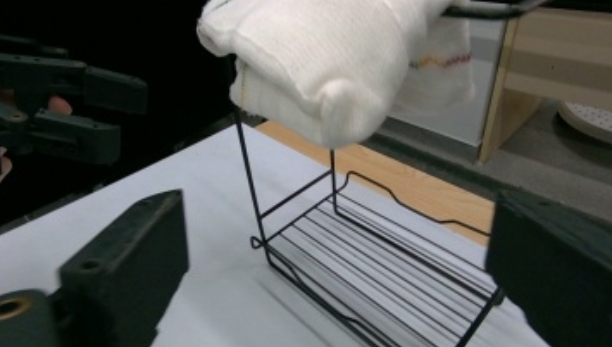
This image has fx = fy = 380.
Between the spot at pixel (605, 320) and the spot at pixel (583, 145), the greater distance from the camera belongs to the spot at pixel (583, 145).
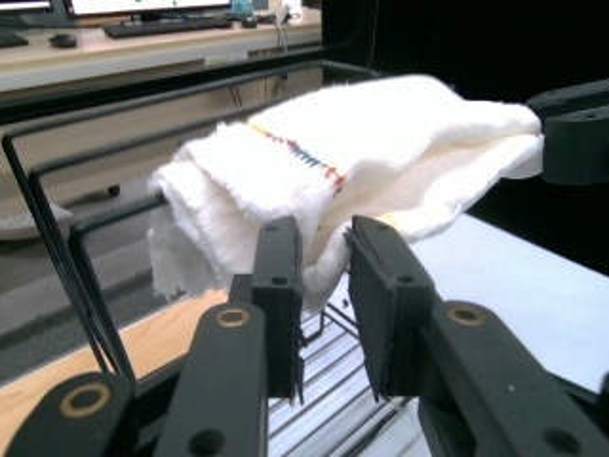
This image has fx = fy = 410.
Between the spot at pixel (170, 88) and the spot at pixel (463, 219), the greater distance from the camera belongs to the spot at pixel (170, 88).
